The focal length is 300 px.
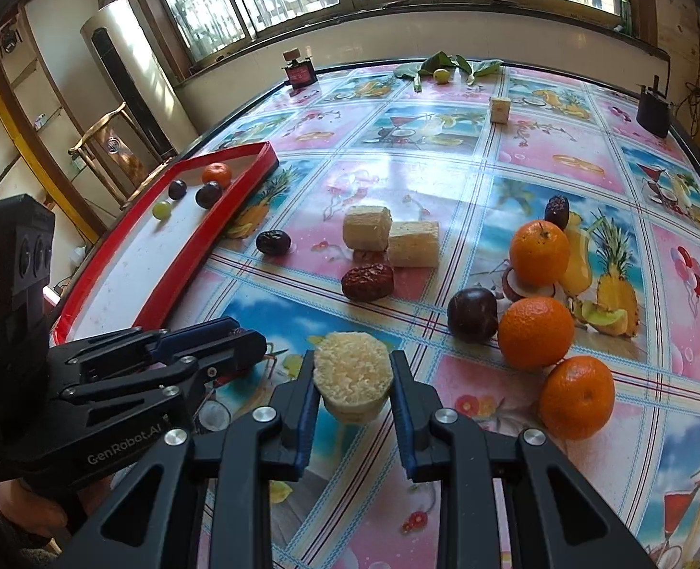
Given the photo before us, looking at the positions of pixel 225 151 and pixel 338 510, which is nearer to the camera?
pixel 338 510

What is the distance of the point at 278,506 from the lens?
10.9cm

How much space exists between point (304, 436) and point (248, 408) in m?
0.090

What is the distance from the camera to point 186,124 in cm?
152.6

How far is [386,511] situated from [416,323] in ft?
0.313

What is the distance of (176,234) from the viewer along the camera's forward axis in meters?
0.273

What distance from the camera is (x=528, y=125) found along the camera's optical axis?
23.8cm

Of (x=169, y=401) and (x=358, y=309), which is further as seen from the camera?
(x=358, y=309)

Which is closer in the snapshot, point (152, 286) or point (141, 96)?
point (152, 286)

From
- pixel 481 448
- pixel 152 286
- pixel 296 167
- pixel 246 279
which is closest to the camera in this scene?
pixel 481 448

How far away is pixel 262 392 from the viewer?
15.1cm

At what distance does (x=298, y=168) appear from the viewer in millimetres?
279

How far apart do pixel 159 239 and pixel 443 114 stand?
35.0 centimetres

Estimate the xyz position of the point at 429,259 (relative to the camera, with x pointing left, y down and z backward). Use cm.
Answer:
(-4.3, -1.4, -15.6)

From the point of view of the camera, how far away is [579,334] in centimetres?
11.9

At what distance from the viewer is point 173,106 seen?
137.6 cm

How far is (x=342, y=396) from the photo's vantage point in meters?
0.092

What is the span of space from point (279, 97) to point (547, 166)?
0.517m

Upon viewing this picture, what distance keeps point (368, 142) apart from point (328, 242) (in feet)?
0.454

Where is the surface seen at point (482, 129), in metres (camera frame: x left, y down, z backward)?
(-0.132, -0.155, -0.245)

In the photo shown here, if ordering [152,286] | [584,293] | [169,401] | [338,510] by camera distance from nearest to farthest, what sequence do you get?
[169,401] → [338,510] → [584,293] → [152,286]

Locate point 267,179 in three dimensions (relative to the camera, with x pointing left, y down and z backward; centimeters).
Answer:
(8.5, -10.9, -28.4)

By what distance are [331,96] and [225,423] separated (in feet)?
1.533
